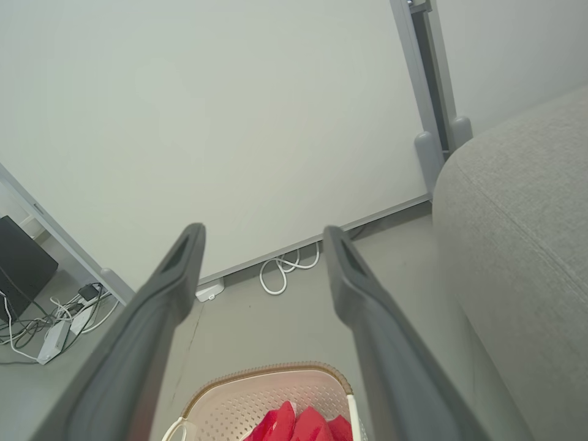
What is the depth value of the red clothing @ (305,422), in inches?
17.5 inches
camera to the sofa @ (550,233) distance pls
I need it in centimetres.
25.6 centimetres
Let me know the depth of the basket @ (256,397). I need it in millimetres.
514 millimetres
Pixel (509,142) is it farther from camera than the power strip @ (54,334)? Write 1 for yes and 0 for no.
0
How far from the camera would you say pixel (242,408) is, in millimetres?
523 millimetres
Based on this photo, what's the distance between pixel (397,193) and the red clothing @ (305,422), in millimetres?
553 millimetres
